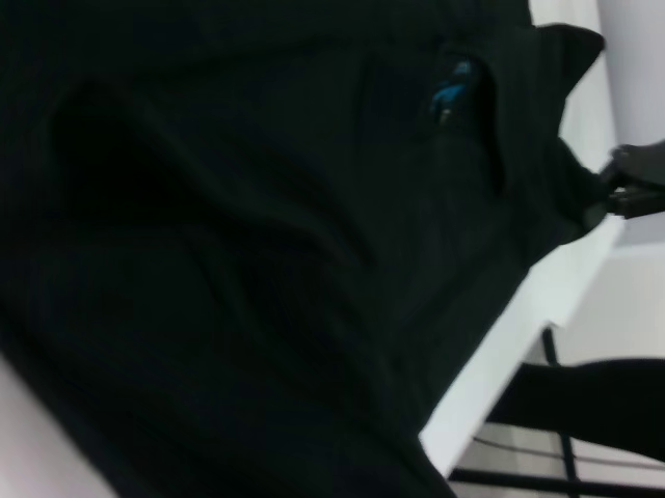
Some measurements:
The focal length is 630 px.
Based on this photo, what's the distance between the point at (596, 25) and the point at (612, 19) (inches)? 1.1
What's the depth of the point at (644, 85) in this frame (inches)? 30.9
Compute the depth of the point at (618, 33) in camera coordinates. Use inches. 31.1
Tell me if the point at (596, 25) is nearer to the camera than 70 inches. Yes.
